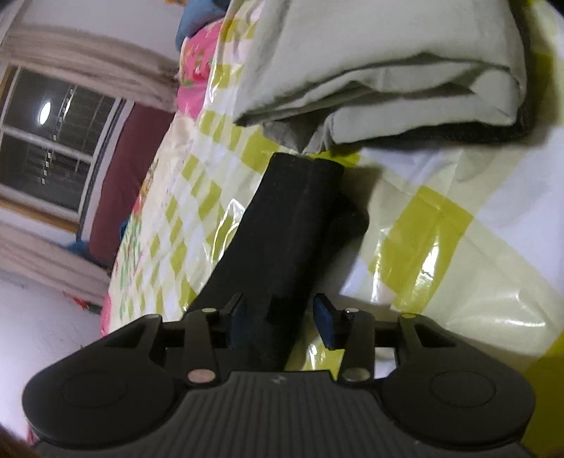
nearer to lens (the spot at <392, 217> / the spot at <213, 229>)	The spot at <392, 217>
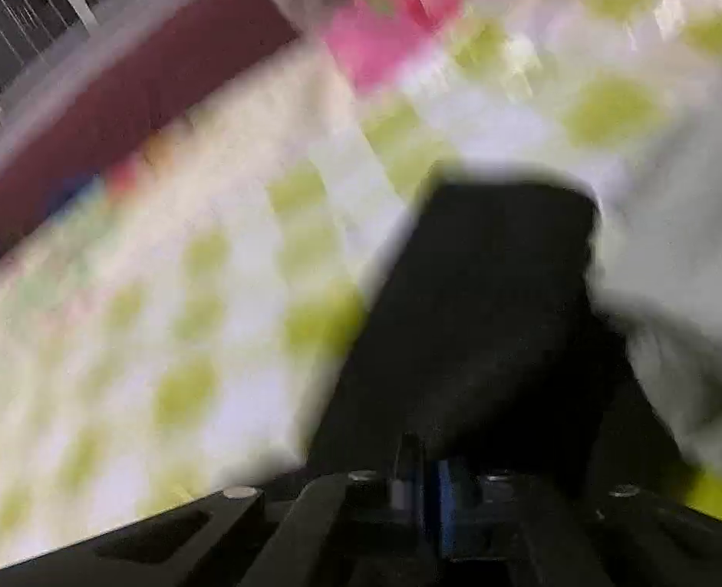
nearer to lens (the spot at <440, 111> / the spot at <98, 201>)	The spot at <440, 111>
